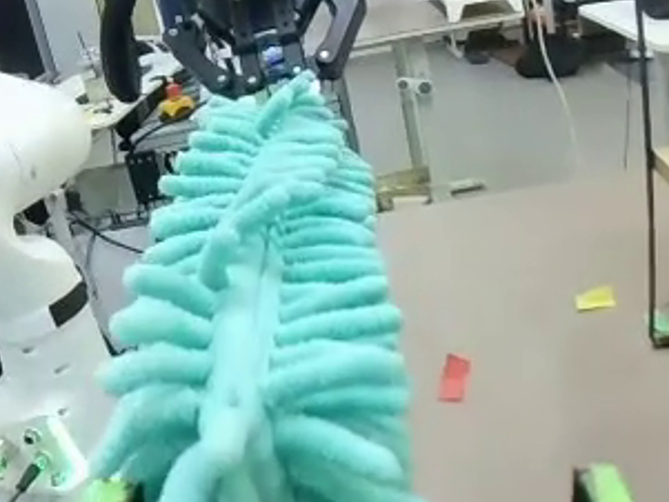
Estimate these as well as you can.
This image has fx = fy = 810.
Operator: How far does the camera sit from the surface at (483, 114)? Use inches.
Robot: About 166.7 inches
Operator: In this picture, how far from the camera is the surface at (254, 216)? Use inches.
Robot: About 8.6 inches
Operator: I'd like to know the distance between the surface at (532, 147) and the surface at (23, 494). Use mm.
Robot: About 3168 millimetres
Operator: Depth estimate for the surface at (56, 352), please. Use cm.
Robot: About 75.4 centimetres
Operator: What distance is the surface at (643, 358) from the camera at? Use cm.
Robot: About 58.8 centimetres
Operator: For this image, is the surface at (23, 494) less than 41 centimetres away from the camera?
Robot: No
